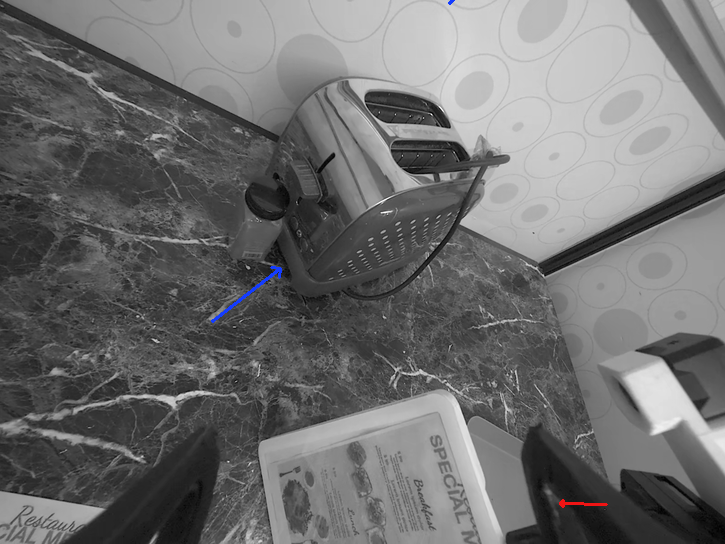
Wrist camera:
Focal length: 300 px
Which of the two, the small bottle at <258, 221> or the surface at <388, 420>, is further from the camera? The small bottle at <258, 221>
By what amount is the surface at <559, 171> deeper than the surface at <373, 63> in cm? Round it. 16cm
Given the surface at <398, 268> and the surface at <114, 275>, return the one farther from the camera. The surface at <398, 268>
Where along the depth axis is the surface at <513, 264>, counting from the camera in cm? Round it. 75cm
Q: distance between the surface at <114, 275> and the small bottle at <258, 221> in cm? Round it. 15cm
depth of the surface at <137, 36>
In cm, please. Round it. 41cm
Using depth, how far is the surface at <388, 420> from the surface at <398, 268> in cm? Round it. 33cm
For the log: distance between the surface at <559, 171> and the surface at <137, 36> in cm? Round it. 73cm
